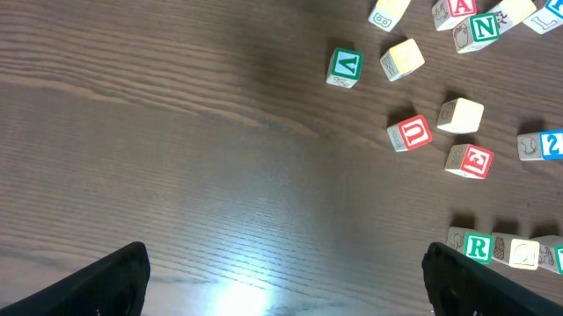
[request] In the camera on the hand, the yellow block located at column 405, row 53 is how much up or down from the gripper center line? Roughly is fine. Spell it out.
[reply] Up by four centimetres.
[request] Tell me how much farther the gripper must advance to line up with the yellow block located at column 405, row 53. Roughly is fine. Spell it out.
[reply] Twenty-five centimetres.
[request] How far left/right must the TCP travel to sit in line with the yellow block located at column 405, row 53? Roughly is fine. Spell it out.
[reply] Right by thirteen centimetres.
